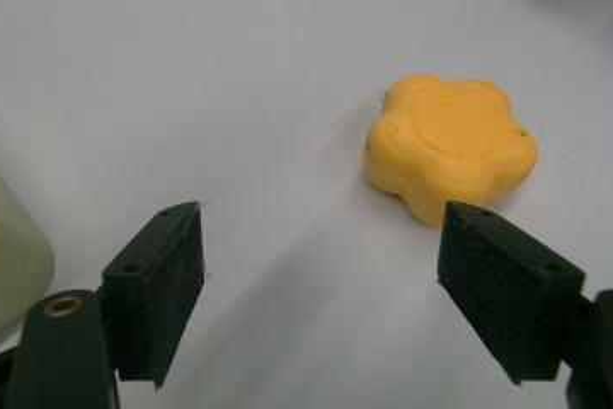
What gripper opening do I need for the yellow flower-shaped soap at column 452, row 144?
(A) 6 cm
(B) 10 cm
(A)
